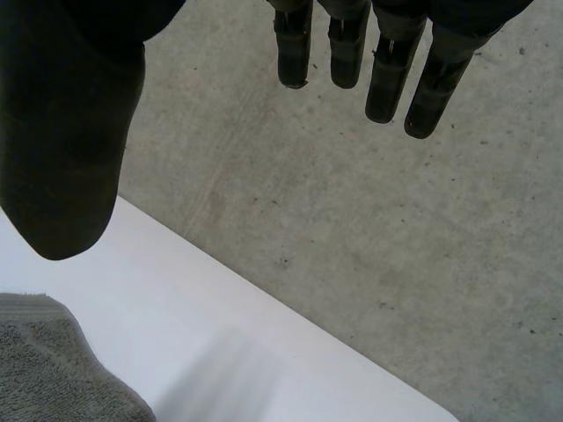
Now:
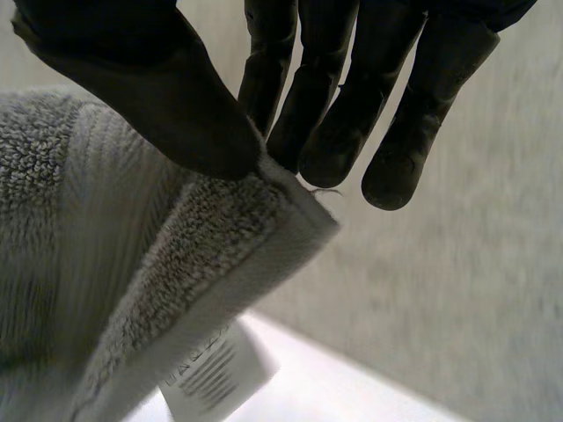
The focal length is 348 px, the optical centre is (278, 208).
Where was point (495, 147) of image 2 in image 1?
[510, 188]
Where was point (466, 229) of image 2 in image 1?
[471, 255]
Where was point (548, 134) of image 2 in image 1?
[558, 184]
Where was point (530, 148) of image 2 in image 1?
[540, 194]
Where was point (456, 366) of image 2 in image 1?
[441, 362]
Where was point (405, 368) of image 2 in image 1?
[399, 359]
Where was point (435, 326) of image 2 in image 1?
[430, 329]
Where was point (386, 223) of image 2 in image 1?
[403, 240]
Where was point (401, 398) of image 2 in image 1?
[393, 383]
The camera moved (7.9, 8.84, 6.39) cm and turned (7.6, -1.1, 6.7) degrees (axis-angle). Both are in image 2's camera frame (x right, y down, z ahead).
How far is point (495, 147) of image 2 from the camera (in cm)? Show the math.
Match in image 1: (510, 188)
Lens distortion: small
Without the rotation = (510, 188) rotated by (-7.6, 1.1, -6.7) degrees = (518, 207)
Disparity in y = 207 − 147 = 60 px
Pixels from centre = 207 − 208 = -1 px
Depth = (focal length × move down − pixels from centre × move ahead) ÷ disparity = (348 × 8.84 − (-1) × 6.39) ÷ 60 = (3076.32 − (-6.39)) ÷ 60 = 3082.71 ÷ 60 = 51.4 cm
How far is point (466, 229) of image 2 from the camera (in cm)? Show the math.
Match in image 1: (471, 255)
Lens distortion: small
Without the rotation = (471, 255) rotated by (-7.6, 1.1, -6.7) degrees = (491, 279)
Disparity in y = 279 − 229 = 50 px
Pixels from centre = 279 − 208 = 71 px
Depth = (focal length × move down − pixels from centre × move ahead) ÷ disparity = (348 × 8.84 − 71 × 6.39) ÷ 50 = (3076.32 − 453.69) ÷ 50 = 2622.63 ÷ 50 = 52.5 cm
